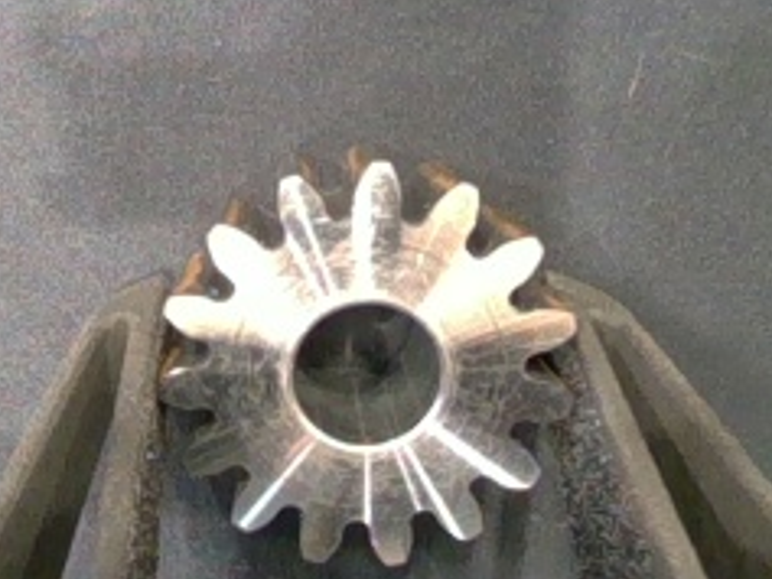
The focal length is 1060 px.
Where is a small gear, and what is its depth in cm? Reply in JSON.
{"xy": [356, 375], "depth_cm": 11.2}
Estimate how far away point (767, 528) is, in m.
0.085
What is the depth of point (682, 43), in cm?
11.9
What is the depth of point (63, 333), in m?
0.129
